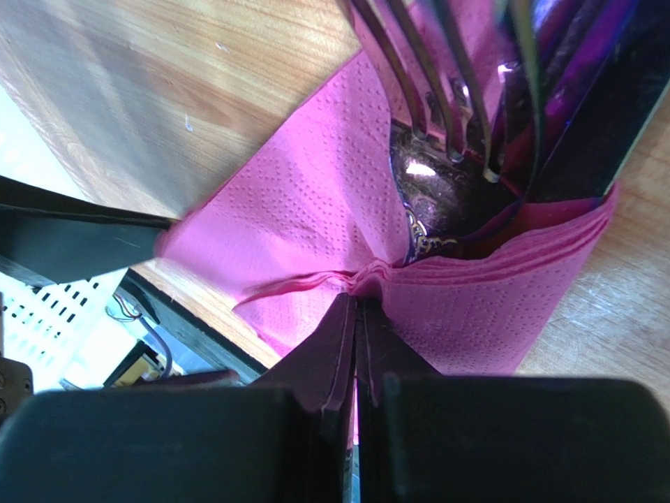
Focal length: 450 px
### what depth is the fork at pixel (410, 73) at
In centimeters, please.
7.4 centimeters

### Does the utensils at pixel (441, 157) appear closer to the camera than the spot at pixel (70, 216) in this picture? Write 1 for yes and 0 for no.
1

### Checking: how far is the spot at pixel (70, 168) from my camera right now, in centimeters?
27.6 centimeters

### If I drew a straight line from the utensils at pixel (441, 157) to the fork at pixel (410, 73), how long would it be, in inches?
0.6 inches

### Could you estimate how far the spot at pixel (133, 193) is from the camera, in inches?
9.2 inches

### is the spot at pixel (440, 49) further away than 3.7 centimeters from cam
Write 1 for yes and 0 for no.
1

